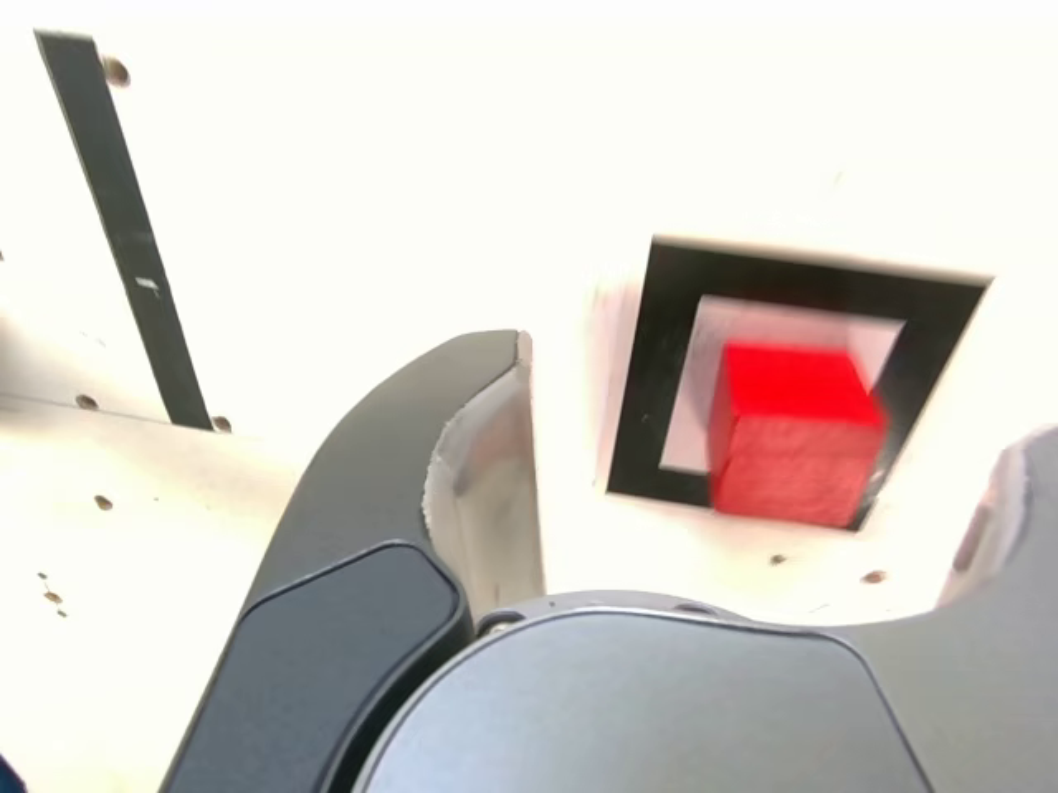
The longest side of the narrow black strip is approximately 14.9 cm.
Going straight from the red cube at (794, 433) to the narrow black strip at (124, 223) covers 23.1 cm.
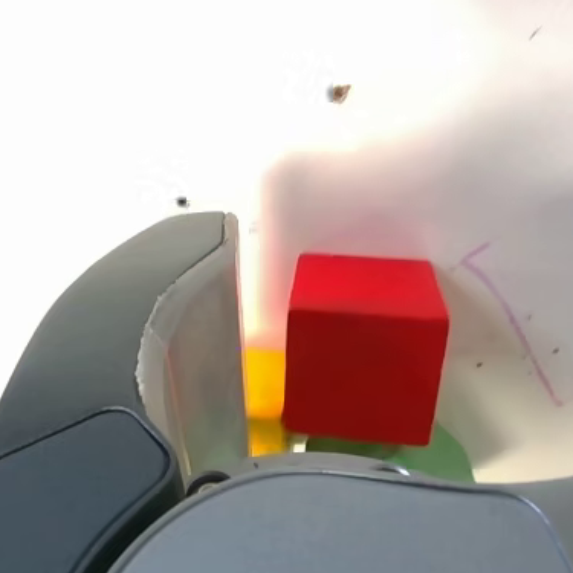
Going straight from the yellow cube at (263, 384) to the red cube at (365, 346) covers 5.1 cm.
